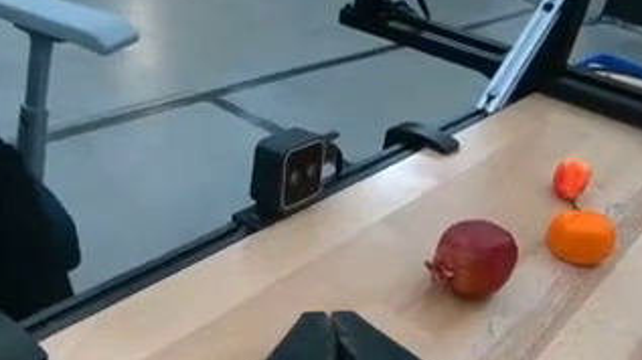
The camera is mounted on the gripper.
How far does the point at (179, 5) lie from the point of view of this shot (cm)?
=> about 375.2 centimetres
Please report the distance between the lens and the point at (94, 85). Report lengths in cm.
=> about 262.3 centimetres
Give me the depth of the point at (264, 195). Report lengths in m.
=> about 0.438 metres
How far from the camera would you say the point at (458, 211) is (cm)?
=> about 49.3 centimetres
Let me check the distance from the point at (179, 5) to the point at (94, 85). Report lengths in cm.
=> about 129.1 centimetres
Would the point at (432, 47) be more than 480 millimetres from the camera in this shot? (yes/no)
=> yes
